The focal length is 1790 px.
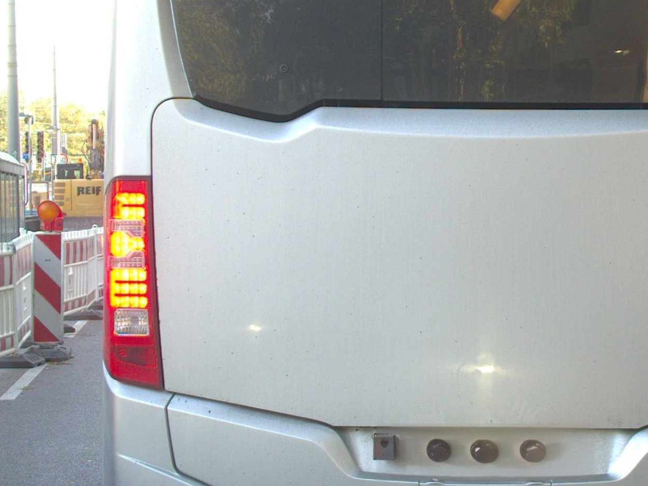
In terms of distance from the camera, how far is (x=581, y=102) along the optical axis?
18.5 ft

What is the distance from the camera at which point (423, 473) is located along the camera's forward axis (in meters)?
5.72

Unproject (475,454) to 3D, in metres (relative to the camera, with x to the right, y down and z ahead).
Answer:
(0.48, 0.67, 5.66)

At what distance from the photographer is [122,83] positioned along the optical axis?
18.8 ft

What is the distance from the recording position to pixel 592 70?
5721 millimetres

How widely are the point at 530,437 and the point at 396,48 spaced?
1.30 m

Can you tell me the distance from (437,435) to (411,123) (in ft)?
3.25

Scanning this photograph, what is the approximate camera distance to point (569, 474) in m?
5.68

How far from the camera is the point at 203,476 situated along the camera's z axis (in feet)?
18.8

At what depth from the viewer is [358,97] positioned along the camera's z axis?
5.68 metres

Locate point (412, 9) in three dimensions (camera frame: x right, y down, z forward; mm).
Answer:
(280, -736, 5664)

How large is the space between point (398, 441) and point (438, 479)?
181 mm

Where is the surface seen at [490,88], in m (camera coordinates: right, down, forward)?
(0.53, -0.49, 5.65)

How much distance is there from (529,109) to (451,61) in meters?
0.29

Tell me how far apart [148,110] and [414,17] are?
2.96 ft

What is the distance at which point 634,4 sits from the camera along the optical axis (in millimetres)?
5652

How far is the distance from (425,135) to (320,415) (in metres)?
0.95

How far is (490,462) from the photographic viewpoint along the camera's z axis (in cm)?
570
